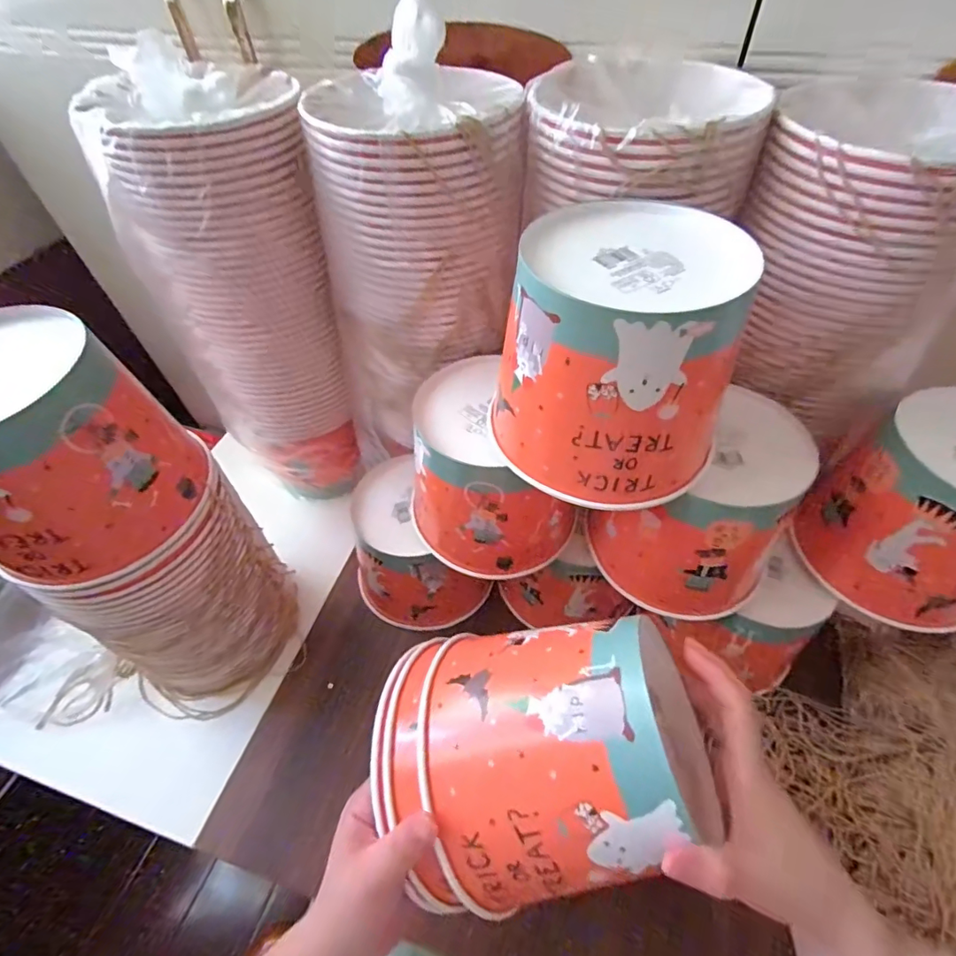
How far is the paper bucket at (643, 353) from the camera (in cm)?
32.4
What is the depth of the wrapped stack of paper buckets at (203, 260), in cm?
52.5
